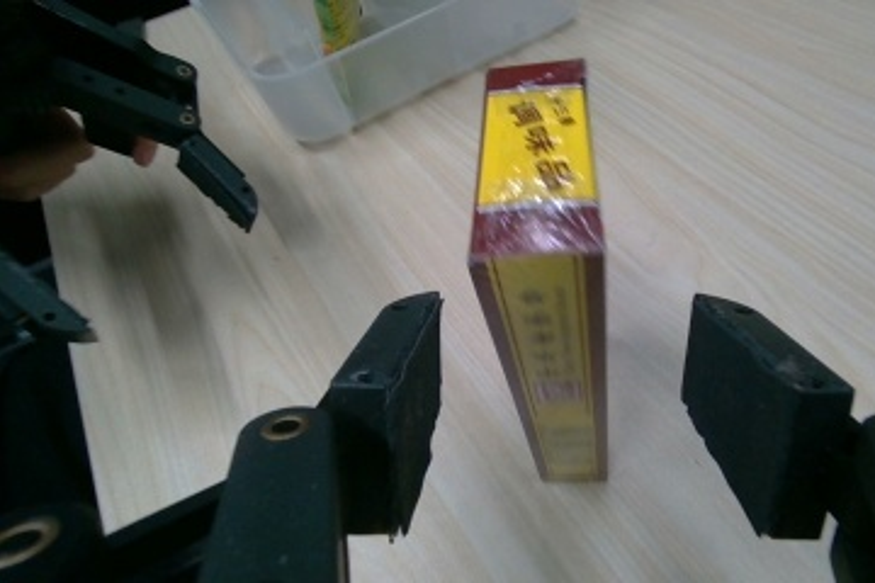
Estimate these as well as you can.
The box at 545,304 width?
Approximately 0.024 metres.
